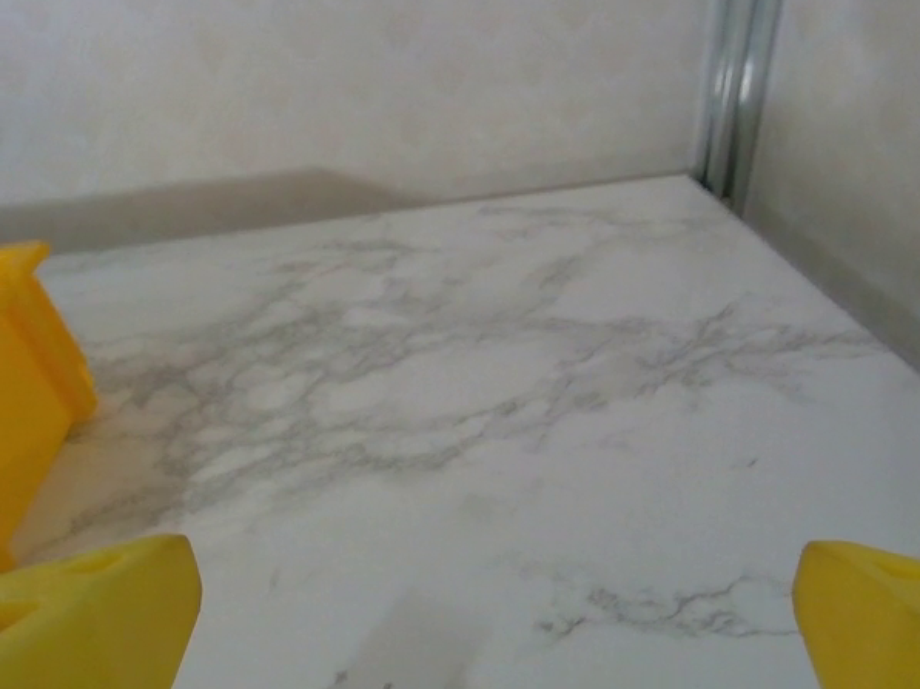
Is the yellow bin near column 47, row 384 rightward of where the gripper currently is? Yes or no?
no
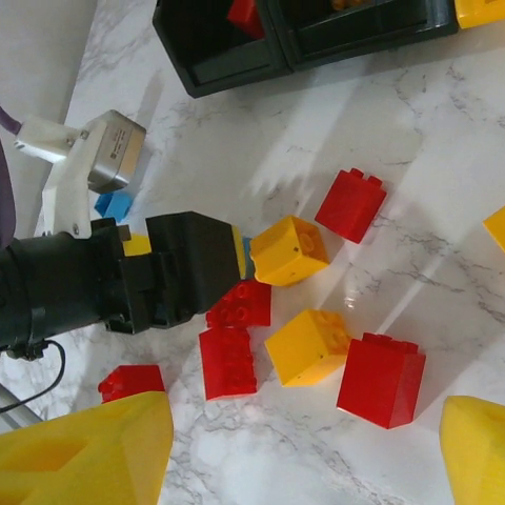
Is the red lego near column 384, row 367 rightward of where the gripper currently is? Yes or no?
yes
